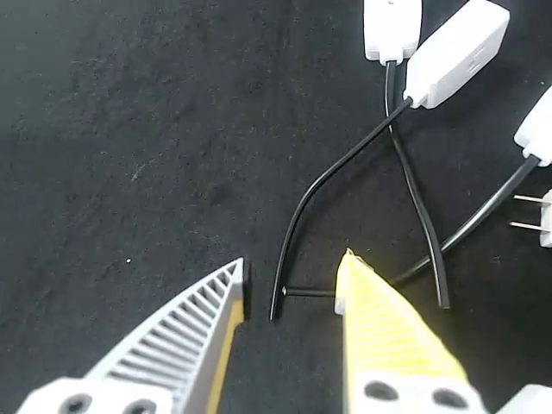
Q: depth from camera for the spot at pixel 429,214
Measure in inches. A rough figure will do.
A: 7 inches.
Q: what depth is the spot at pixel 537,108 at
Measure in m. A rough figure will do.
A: 0.18 metres.
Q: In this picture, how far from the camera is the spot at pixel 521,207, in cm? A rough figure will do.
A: 18 centimetres.
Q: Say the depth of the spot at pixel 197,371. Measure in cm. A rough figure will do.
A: 8 centimetres.
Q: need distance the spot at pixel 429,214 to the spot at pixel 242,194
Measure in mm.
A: 94 millimetres.
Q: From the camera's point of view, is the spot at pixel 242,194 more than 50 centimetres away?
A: No.
